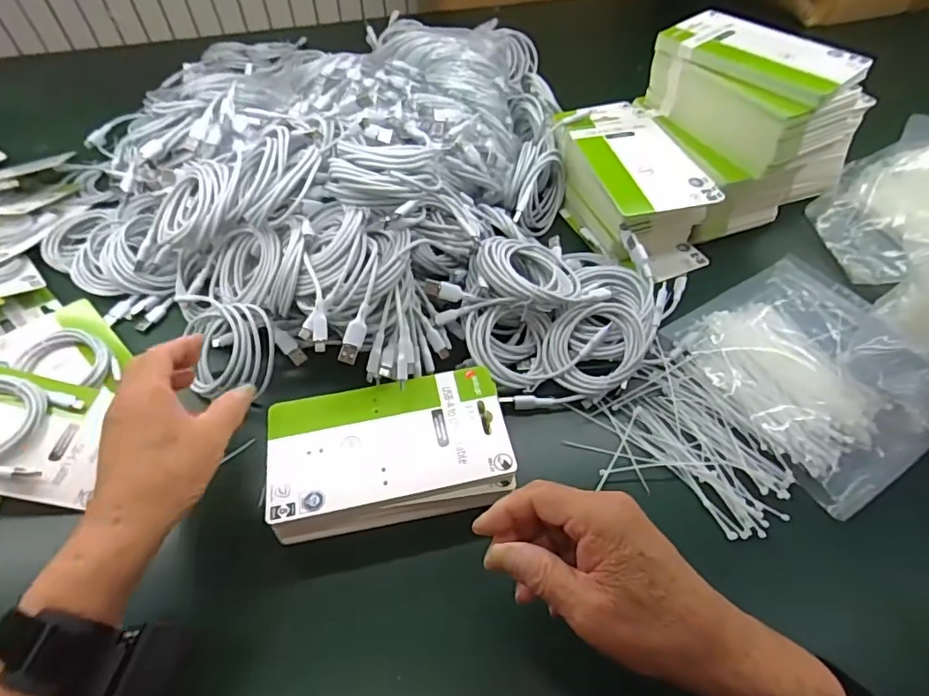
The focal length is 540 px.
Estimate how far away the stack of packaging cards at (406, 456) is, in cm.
41.8
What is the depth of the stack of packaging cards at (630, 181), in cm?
59.4
